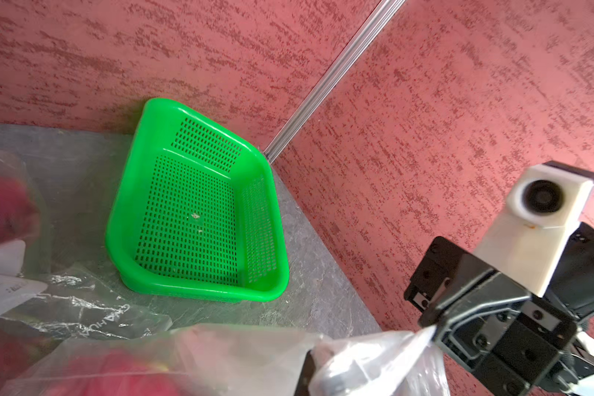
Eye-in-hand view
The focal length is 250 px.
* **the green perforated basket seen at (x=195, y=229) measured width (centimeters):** 27.5
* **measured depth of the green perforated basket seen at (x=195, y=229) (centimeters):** 47.4
